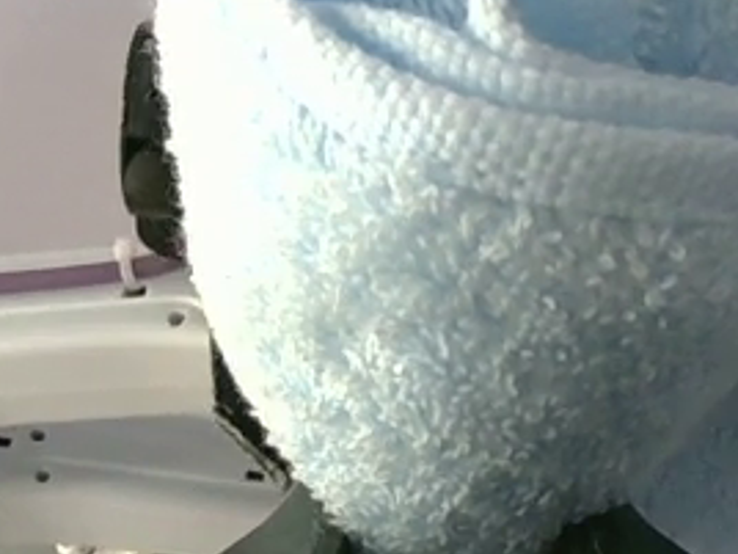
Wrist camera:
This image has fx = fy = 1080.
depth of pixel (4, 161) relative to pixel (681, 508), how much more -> 0.593 m.
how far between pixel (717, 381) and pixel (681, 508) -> 0.027 m.
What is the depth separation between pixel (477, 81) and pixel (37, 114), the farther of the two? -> 0.615 m.
